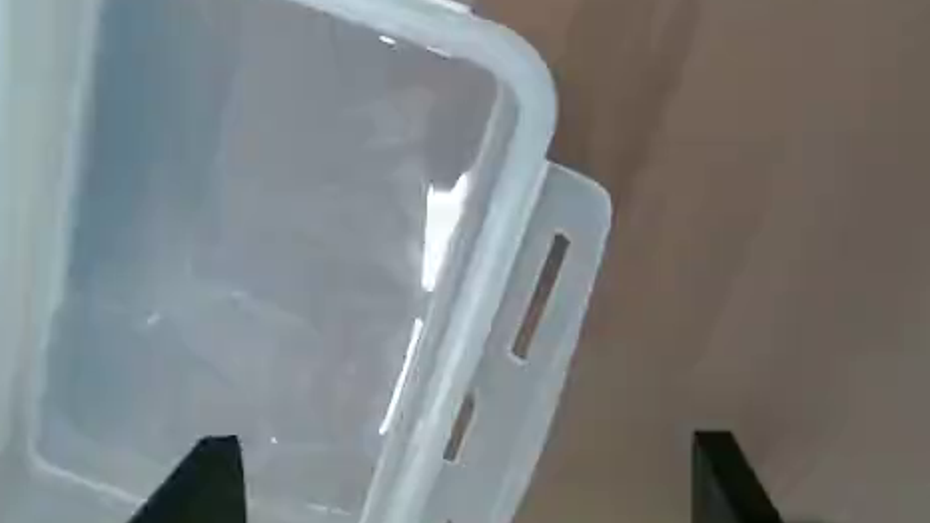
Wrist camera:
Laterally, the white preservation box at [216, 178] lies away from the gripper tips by 12 cm to the left.
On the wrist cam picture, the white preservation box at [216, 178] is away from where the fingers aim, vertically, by 3 cm up.
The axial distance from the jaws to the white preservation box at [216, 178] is 18 cm.
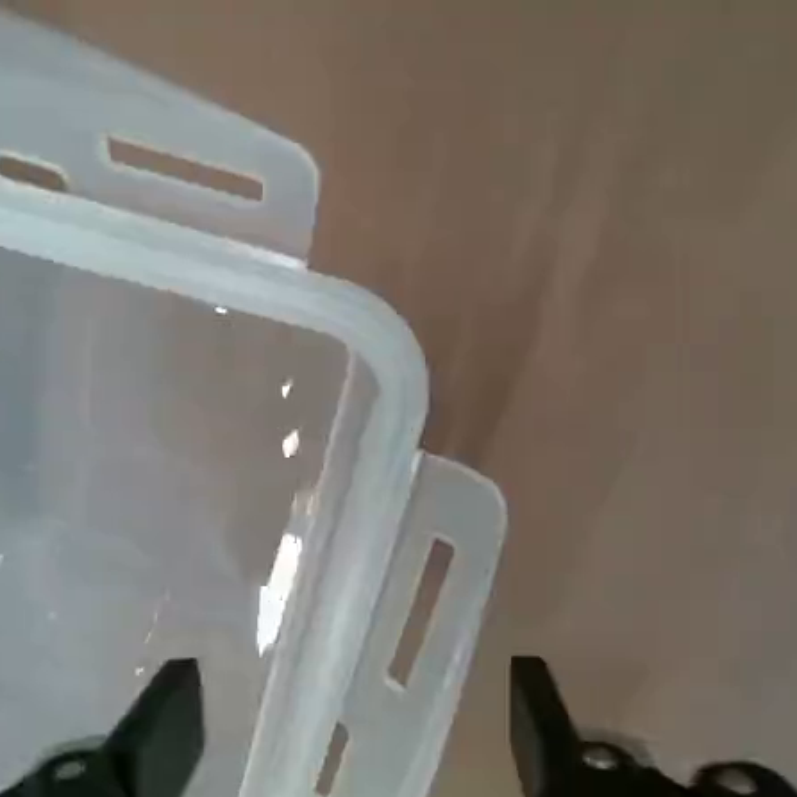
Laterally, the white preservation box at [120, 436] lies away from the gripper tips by 10 cm to the left.
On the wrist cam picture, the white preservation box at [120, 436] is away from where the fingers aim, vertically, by 4 cm up.
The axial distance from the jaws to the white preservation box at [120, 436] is 11 cm.
